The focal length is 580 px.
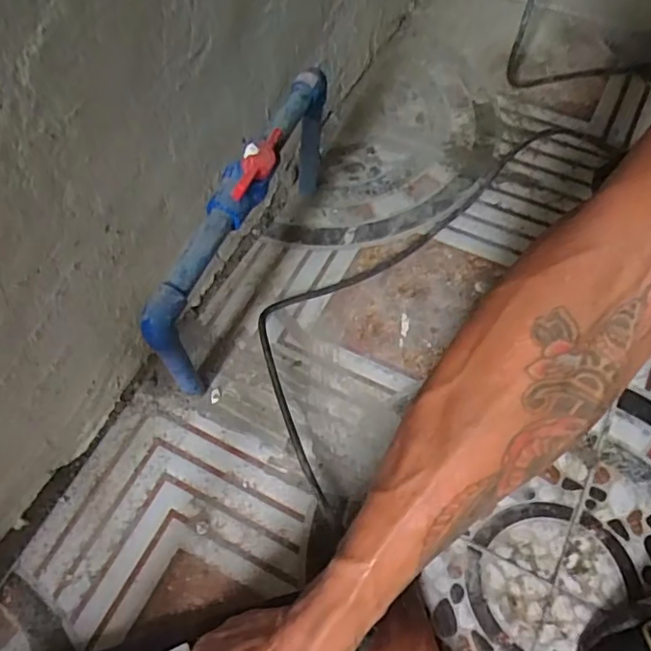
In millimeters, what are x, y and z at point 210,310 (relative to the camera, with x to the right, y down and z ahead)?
(-118, -15, 590)

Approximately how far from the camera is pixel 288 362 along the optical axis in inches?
22.08

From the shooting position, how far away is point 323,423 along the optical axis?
529 millimetres

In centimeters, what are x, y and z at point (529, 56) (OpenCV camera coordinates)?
(25.3, -33.5, 76.4)

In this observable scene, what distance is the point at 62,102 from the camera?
0.35 meters

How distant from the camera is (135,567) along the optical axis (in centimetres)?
46.8

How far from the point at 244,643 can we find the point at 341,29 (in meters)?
0.61

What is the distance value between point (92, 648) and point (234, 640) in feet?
0.58

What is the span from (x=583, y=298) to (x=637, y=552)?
317 mm

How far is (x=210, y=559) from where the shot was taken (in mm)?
472

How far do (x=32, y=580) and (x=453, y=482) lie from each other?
382 millimetres

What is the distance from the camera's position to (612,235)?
0.849 feet

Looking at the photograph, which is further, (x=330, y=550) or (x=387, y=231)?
(x=387, y=231)

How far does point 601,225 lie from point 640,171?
25mm

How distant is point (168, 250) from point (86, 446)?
19.6 centimetres

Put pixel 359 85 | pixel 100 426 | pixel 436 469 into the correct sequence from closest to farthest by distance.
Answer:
pixel 436 469
pixel 100 426
pixel 359 85

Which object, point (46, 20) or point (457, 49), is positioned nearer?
point (46, 20)

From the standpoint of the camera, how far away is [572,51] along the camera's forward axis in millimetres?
763

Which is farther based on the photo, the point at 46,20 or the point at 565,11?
the point at 565,11

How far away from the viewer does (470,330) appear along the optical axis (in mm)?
293

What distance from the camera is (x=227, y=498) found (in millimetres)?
498

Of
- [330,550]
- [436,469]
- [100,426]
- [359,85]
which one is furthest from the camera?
[359,85]

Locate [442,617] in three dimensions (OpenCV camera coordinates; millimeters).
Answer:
(91, 229, 448)
